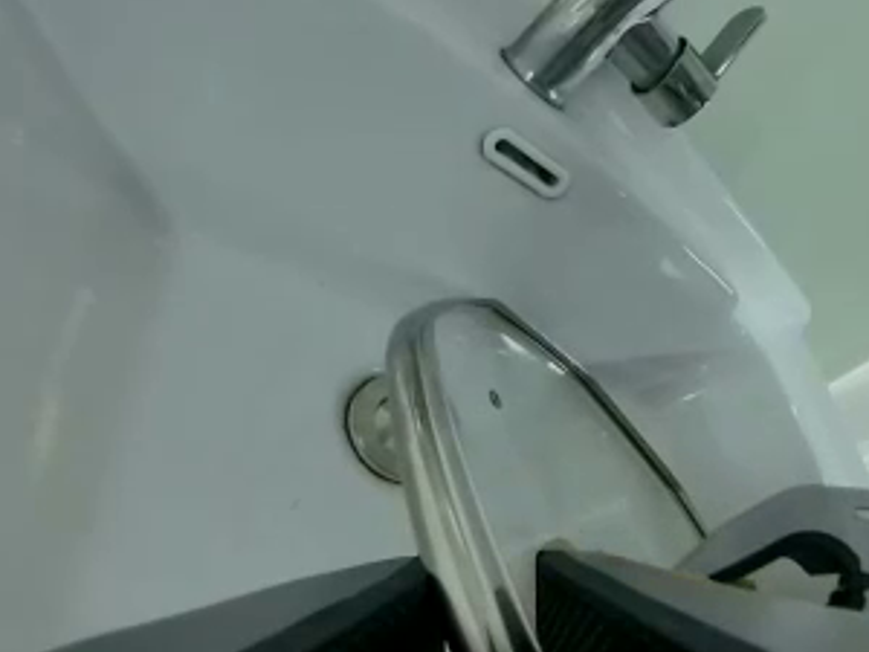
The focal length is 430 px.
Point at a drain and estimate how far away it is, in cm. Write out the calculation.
Position in the image: (366, 412)
Endpoints: (362, 382), (377, 477)
Size in pixels = √((377 - 362)² + (477 - 382)²) = 96 px
Real size ≈ 5.0 cm
Depth = focal length · real size / size in pixels = 430 · 5.0 / 96 = 22.4 cm
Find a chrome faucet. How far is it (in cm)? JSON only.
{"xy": [606, 15], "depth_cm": 19.2}
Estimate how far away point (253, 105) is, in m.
0.16
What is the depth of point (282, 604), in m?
0.07
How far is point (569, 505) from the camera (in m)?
0.27
